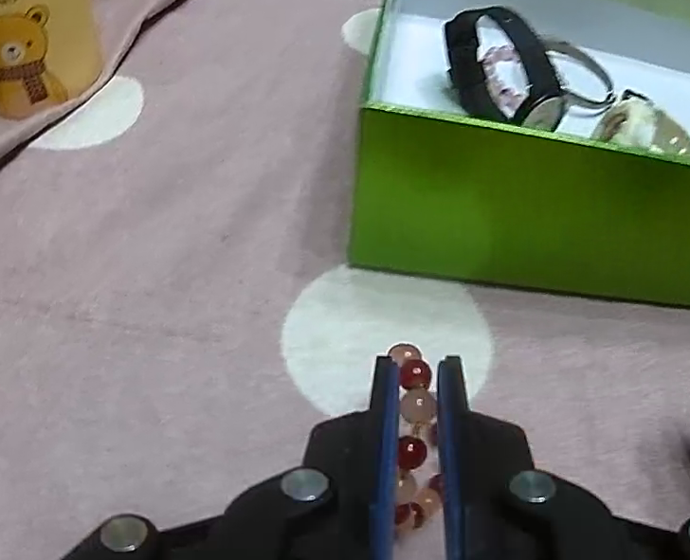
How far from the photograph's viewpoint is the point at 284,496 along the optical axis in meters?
0.082

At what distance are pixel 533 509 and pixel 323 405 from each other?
114 mm

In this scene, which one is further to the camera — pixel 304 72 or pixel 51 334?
pixel 304 72

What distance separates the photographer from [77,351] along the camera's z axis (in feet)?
0.619

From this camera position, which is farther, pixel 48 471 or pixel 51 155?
pixel 51 155

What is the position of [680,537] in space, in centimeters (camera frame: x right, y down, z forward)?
(4.5, 3.7, 6.5)

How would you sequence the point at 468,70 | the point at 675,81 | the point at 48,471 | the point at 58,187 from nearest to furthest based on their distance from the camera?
the point at 48,471 < the point at 58,187 < the point at 468,70 < the point at 675,81

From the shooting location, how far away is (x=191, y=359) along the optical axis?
0.627 feet

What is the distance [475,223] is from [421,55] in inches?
6.28

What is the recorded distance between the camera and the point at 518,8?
316 mm

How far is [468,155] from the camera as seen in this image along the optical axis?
16.7cm

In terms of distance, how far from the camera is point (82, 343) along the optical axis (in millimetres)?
191

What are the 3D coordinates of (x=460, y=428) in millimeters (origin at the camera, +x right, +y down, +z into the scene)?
(19, 26, 97)

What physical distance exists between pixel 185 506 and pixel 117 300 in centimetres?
8.0

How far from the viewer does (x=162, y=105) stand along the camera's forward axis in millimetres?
270

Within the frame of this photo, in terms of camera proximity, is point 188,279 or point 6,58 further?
point 6,58

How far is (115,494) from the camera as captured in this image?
6.33 inches

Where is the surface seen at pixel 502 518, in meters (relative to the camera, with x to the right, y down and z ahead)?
(0.022, 0.035, 0.077)

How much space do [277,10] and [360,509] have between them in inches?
12.85

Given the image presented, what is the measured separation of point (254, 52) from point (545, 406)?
0.237 metres

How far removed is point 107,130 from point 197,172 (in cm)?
5.8

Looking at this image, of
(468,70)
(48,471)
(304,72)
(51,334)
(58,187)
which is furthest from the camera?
(304,72)

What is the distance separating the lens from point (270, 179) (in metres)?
0.244
